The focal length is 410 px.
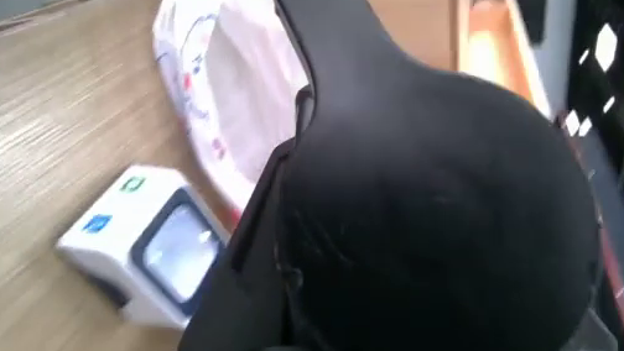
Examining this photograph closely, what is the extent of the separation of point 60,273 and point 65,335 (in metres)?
0.049

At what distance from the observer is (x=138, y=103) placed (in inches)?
14.84

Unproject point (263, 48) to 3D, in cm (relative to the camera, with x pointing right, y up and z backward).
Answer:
(-6.0, 15.8, -49.9)

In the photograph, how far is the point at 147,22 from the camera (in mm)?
382

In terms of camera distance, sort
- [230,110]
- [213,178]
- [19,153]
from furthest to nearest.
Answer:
[230,110] > [213,178] > [19,153]

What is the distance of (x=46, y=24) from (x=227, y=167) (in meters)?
0.199

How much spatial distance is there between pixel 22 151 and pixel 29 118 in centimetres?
2.4

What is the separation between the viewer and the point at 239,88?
53.8 cm

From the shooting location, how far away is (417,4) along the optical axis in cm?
77.9

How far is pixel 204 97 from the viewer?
0.384 m

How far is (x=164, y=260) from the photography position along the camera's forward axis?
12.93 inches

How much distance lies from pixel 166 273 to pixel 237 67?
29.5 centimetres

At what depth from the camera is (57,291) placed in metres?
0.310

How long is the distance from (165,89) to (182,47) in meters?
0.047

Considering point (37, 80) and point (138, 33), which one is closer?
point (37, 80)

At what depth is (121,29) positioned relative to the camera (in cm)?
35.6

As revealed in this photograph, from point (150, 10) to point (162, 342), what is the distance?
332 mm

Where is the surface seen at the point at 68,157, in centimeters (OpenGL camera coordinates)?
(-18.6, 1.4, -31.4)

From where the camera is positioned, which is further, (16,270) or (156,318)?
(156,318)

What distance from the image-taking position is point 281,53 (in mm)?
503

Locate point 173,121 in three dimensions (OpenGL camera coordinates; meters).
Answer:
(-0.143, 0.056, -0.422)

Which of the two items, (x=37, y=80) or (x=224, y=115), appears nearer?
(x=37, y=80)

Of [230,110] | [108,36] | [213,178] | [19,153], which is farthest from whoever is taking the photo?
[230,110]
